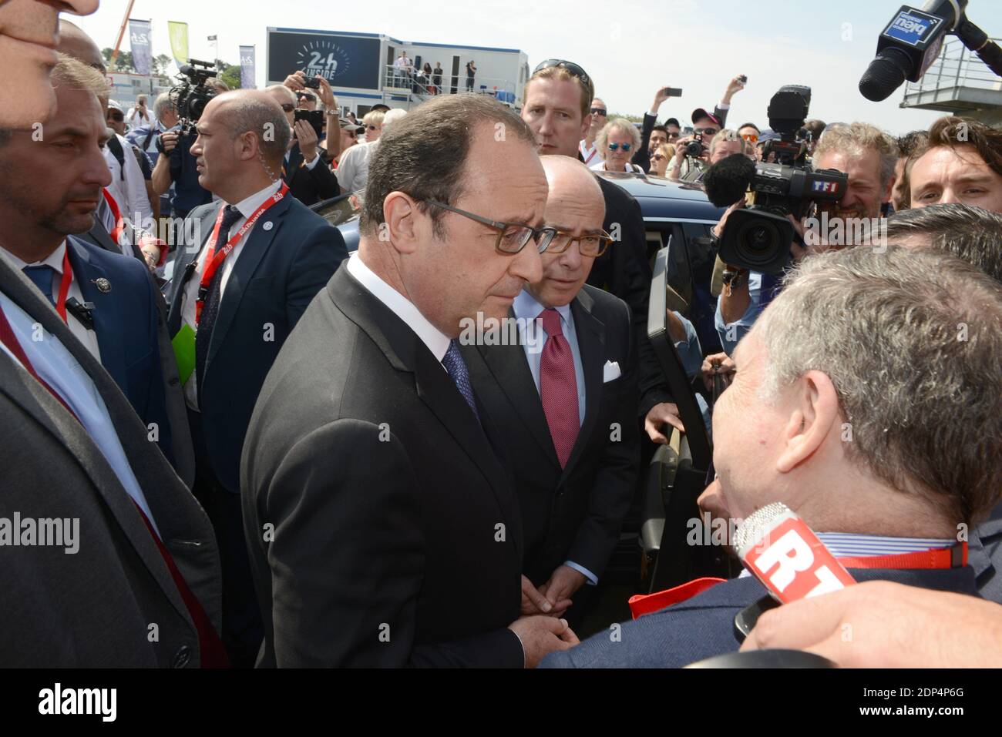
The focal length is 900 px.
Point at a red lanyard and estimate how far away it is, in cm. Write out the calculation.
Pixel: (229, 246)
Edges: (194, 323), (281, 182)
Span in the image = √((281 − 194)² + (323 − 182)²) = 166 px
Actual span ≈ 34.0 cm
Depth = focal length × actual span / span in the image = 900 × 34.0 / 166 = 184.3 cm
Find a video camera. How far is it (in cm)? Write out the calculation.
Pixel: (771, 189)
Edges: (741, 267), (808, 87)
Span in the image = √((808 − 741)² + (267 − 87)²) = 192 px
Actual span ≈ 33.5 cm
Depth = focal length × actual span / span in the image = 900 × 33.5 / 192 = 157.0 cm
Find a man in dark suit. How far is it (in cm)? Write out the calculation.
Pixel: (401, 420)
Edges: (361, 664), (454, 95)
Span in the image = √((454 − 361)² + (664 − 95)²) = 577 px
Actual span ≈ 66.8 cm
Depth = focal length × actual span / span in the image = 900 × 66.8 / 577 = 104.2 cm
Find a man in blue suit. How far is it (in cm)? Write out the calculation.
Pixel: (240, 314)
Edges: (231, 659), (251, 94)
Span in the image = √((251 − 231)² + (659 − 94)²) = 565 px
Actual span ≈ 115.3 cm
Depth = focal length × actual span / span in the image = 900 × 115.3 / 565 = 183.7 cm
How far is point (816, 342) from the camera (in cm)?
83.5
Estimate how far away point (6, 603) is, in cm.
79.0
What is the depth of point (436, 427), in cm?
102.5
